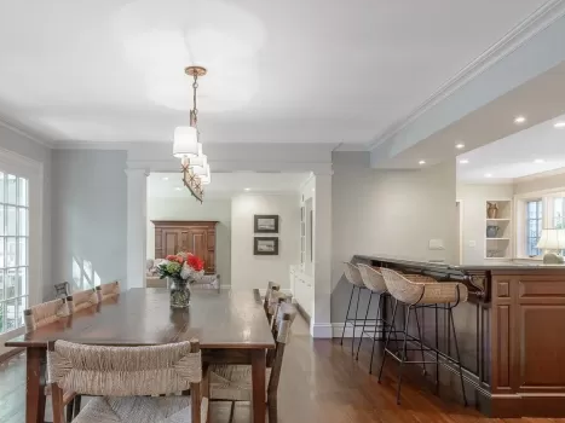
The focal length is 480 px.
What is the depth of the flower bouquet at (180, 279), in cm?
300.6
